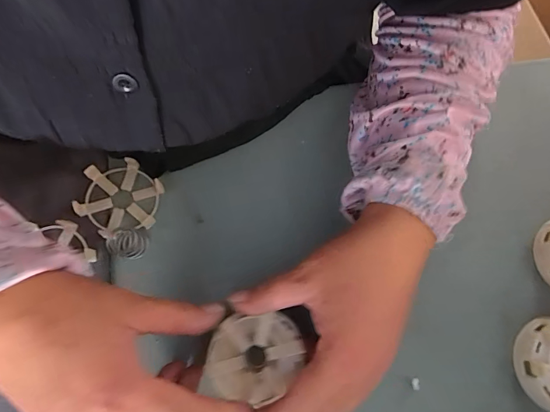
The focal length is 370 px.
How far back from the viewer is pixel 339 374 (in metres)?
0.208

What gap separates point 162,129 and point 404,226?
15.8 cm

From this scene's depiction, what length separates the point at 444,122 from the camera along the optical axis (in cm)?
24.0

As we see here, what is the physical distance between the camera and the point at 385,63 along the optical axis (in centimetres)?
28.4

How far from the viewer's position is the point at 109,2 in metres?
0.167

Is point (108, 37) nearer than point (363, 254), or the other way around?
point (108, 37)

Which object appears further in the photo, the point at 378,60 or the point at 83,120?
the point at 378,60

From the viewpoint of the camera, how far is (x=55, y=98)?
202 millimetres

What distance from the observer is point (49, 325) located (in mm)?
188

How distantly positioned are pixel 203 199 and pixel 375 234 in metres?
0.155

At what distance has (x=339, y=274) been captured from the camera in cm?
21.9

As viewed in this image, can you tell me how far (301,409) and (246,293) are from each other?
82 millimetres

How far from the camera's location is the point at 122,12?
0.171 m

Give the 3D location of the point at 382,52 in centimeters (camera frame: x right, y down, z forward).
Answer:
(8.9, -12.7, 29.3)

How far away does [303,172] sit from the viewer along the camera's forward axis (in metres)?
0.318

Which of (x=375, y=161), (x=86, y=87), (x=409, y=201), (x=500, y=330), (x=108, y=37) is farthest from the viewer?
(x=500, y=330)

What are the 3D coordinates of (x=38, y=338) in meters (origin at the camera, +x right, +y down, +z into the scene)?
(-0.113, 0.064, 0.186)

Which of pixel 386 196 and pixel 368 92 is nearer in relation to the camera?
pixel 386 196

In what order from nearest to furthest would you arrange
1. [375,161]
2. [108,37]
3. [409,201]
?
1. [108,37]
2. [409,201]
3. [375,161]

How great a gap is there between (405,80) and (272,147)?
12.2 cm

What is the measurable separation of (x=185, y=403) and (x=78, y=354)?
60mm

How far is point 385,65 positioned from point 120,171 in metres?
0.234

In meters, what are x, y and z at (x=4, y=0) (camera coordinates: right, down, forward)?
(-0.115, -0.088, 0.165)
